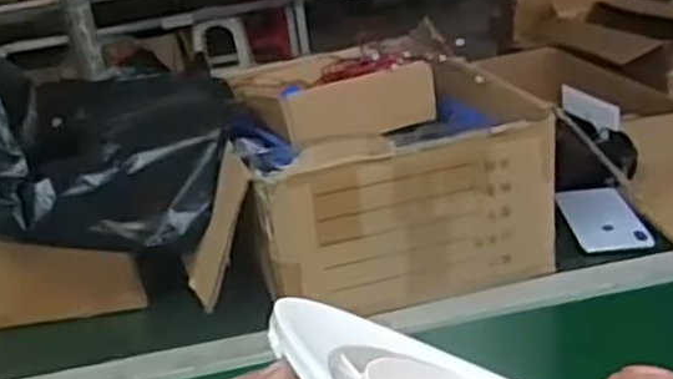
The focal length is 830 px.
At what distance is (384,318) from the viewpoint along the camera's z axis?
805 mm

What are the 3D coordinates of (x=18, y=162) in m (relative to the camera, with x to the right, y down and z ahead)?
(-0.293, -0.025, 0.755)

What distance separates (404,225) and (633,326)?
1.547ft

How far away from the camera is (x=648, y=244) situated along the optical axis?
888 mm

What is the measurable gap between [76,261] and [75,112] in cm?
21.6

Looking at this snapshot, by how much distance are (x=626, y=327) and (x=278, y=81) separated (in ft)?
1.813

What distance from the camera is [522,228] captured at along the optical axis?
0.829 meters

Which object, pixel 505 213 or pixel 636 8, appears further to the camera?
pixel 636 8

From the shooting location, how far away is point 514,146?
0.797 metres

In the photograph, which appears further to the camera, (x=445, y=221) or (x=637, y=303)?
(x=637, y=303)

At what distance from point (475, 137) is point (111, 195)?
1.136ft

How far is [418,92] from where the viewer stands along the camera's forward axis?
0.942 metres

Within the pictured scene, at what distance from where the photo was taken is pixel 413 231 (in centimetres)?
80.2

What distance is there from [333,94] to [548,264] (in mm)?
290

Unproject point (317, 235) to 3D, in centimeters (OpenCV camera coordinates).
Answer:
(-1.8, 4.3, 77.8)

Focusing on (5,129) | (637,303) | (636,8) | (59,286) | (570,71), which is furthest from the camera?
(636,8)

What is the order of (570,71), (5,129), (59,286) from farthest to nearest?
(570,71) → (59,286) → (5,129)

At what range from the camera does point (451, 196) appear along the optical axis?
0.801m

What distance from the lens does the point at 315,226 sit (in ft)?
2.542

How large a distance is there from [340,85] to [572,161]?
1.071ft

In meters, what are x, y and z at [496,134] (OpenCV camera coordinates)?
(0.150, -0.051, 0.792)

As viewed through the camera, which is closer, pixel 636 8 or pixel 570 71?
pixel 570 71

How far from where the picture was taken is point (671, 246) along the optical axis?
0.879m
